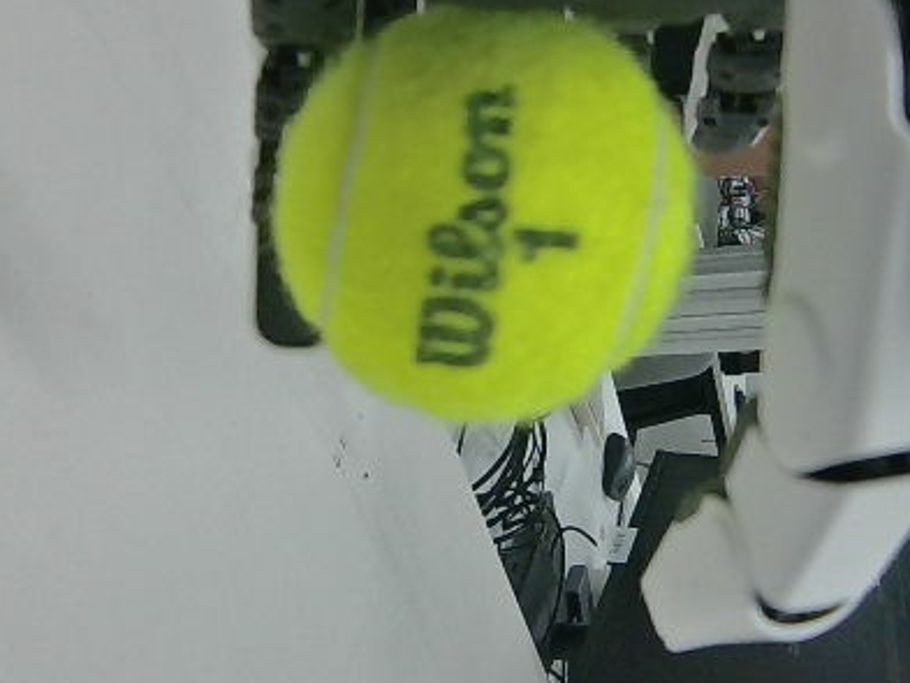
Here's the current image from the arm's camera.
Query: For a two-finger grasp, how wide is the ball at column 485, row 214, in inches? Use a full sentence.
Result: For the ball at column 485, row 214, the width is 1.9 in.
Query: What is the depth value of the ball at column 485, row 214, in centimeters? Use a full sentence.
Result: Relative to the camera, the ball at column 485, row 214 sits at a depth of 10.7 cm.
